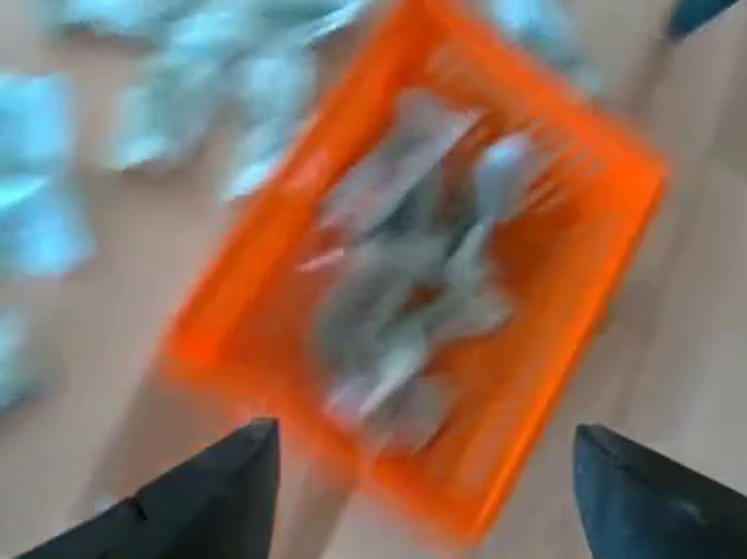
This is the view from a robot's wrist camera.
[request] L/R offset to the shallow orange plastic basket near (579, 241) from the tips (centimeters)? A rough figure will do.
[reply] Right by 7 cm.
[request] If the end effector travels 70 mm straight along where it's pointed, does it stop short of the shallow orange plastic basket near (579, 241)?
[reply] Yes.
